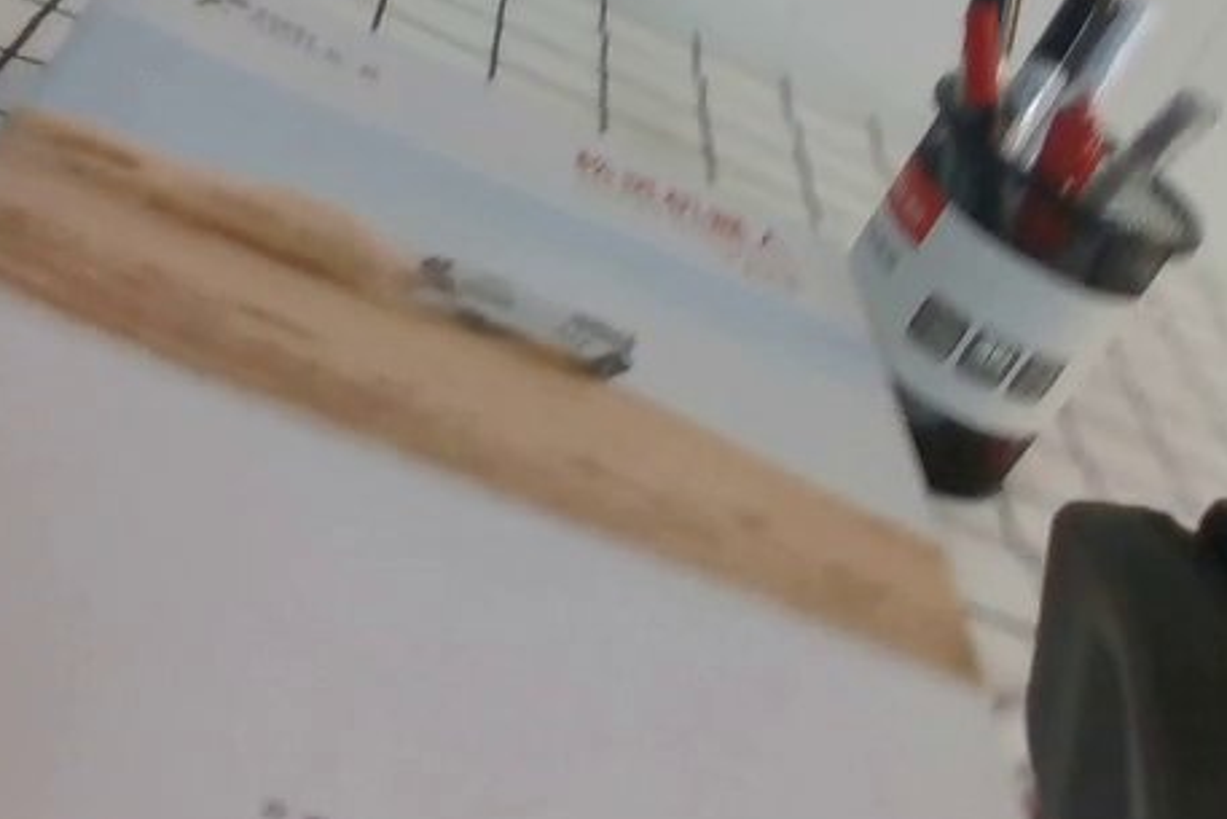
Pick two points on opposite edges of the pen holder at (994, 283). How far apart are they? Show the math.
Actual span ≈ 7.9 cm
Opposite edges: (859, 237), (1095, 359)
Span in the image = √((1095 − 859)² + (359 − 237)²) = 266 px
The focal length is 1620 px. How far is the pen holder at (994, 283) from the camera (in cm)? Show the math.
Depth = focal length × actual span ÷ span in the image = 1620 × 7.9 ÷ 266 = 48.1 cm
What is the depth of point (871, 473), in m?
0.361
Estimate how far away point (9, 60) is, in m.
0.473
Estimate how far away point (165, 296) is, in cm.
29.2
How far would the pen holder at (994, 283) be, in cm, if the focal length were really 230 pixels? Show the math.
Depth = focal length × actual span ÷ span in the image = 230 × 7.9 ÷ 266 = 6.8 cm
